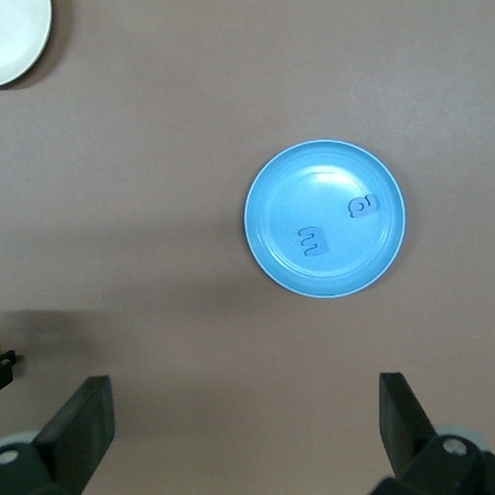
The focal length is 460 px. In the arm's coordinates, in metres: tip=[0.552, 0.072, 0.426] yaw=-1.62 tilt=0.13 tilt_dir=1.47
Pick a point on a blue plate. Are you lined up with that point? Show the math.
Blue plate: at (324, 218)
Spot straight below the gripper: (307, 226)
Gap right in the picture ≈ 0.022 m
Gap up in the picture ≈ 0.009 m
Picture right, in the arm's axes = (cos(yaw), sin(yaw)) = (cos(-1.62), sin(-1.62)) = (-0.049, -0.999)
Picture up, in the arm's axes = (-sin(yaw), cos(yaw)) = (0.999, -0.049)
Move = gap right · picture right + gap up · picture up = 0.022 · (-0.049, -0.999) + 0.009 · (0.999, -0.049) = (0.008, -0.022) m
Goal = tip + move = (0.552, 0.072) + (0.008, -0.022) = (0.560, 0.050) m
Distance to move = √(0.008² + (-0.022)²) = 0.023 m
Lined up (within 0.02 m)? 0.023 ≥ 0.02, so no
